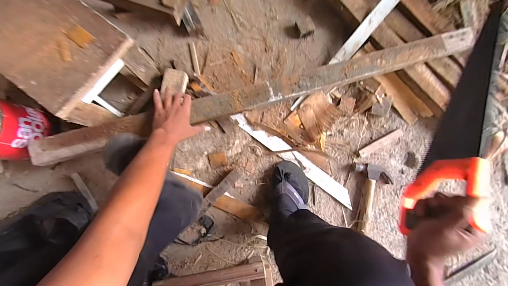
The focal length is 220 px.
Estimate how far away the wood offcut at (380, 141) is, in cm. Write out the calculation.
Edge pixels: (357, 155), (402, 131)
Actual span ≈ 16.7 cm
Span in pixels = sqrt((402 - 357)^2 + (155 - 131)^2) = 51 px
Distance = focal length * actual span / span in pixels = 220 * 16.7 / 51 = 72.0 cm
